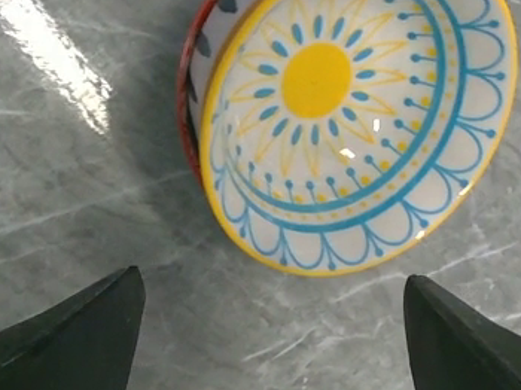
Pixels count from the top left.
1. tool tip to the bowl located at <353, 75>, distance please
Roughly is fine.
The fingertips are 12cm from the bowl located at <353, 75>.
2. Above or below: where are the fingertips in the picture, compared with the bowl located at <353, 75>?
The fingertips appear below the bowl located at <353, 75> in the picture.
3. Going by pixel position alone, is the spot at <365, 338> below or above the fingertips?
The spot at <365, 338> appears below the fingertips in the picture.
